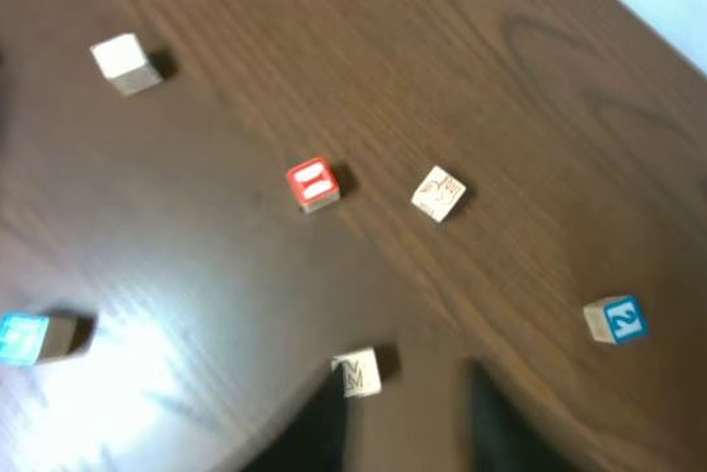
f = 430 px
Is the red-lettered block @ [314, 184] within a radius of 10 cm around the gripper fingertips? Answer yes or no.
No

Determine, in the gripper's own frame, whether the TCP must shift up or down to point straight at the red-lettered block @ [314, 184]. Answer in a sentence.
Shift down.

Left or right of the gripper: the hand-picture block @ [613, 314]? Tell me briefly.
Confirmed: right.

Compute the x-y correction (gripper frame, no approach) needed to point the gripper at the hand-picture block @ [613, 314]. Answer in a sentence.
Move the gripper 16.3 cm to the right and 12.1 cm down.

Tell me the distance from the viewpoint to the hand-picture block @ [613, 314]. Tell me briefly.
Roughly 32.8 cm.

